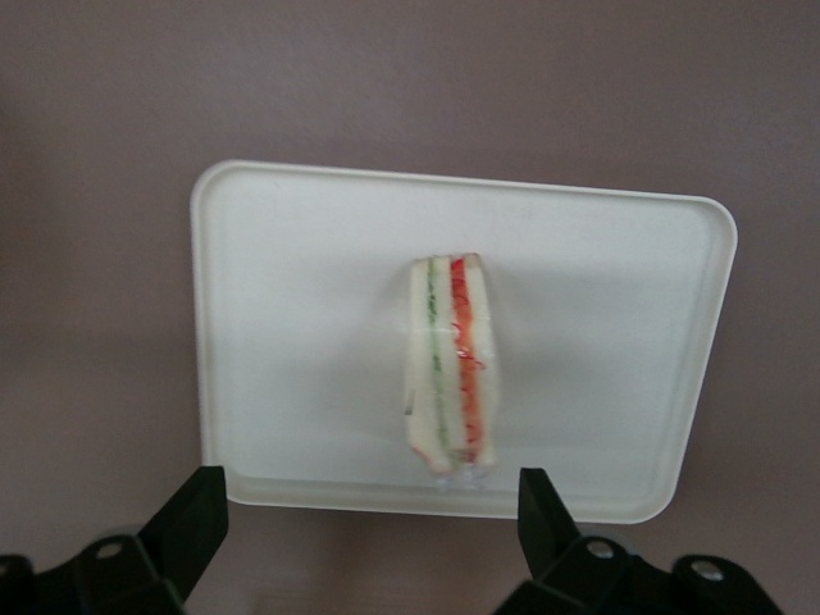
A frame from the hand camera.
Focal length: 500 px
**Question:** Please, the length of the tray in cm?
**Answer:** 38.4

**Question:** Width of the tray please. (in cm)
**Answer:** 26.7

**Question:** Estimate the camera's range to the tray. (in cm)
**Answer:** 36.1

